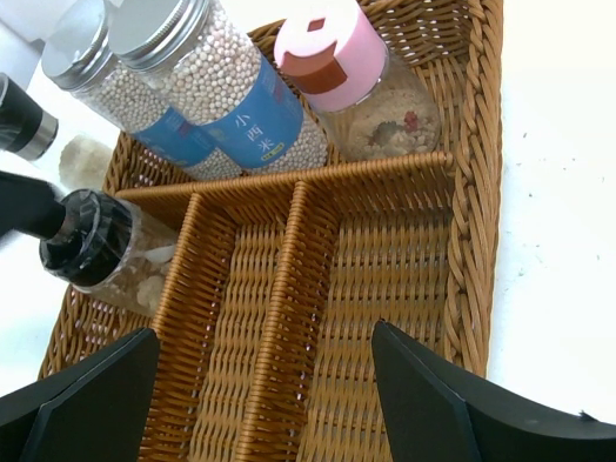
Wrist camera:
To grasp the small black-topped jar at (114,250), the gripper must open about 3 inches.
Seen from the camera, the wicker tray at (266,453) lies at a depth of 9 inches.
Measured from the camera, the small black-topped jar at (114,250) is 11 inches away.
